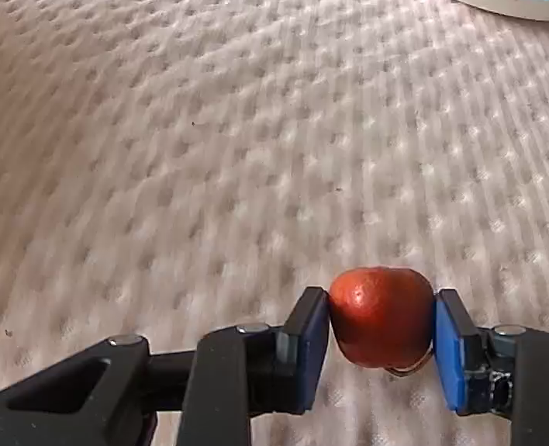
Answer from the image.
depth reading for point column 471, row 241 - 21.4 centimeters
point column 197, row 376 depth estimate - 9.0 centimeters
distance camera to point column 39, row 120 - 25.4 centimeters
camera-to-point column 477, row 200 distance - 22.8 centimeters
